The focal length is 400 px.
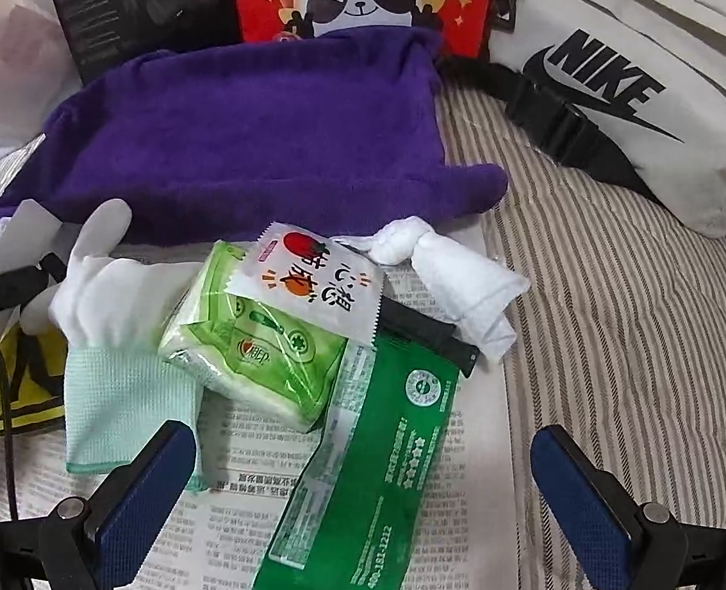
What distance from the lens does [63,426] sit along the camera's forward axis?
0.518 ft

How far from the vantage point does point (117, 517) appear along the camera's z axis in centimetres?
6.0

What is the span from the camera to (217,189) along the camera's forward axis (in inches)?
7.68

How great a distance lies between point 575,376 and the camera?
0.576ft

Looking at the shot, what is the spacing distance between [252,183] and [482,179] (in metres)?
0.12

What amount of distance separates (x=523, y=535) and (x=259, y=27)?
42.5 cm

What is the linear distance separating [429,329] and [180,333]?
0.360ft

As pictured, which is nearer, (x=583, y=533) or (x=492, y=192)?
(x=583, y=533)

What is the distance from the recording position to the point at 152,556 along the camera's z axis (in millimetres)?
128

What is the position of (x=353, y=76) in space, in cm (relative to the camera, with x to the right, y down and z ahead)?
(-0.8, -19.2, 31.0)

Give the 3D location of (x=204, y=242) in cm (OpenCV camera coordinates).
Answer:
(-9.4, -3.2, 22.0)

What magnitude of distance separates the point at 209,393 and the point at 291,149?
0.17m

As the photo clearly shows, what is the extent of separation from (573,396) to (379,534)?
0.11 meters

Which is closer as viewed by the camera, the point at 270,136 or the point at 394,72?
the point at 270,136

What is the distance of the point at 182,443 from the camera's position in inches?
3.64

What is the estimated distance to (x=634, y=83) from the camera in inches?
8.10

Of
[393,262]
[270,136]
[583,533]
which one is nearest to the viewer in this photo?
[583,533]

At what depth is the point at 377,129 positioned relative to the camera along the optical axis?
271 mm

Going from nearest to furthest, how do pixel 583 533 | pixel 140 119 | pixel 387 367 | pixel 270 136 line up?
pixel 583 533
pixel 387 367
pixel 270 136
pixel 140 119

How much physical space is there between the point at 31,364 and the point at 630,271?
35.1 cm

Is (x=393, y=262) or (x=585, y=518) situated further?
(x=393, y=262)

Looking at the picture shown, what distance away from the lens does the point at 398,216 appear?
203 mm

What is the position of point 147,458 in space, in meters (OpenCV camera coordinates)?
(-0.052, 0.039, 0.078)
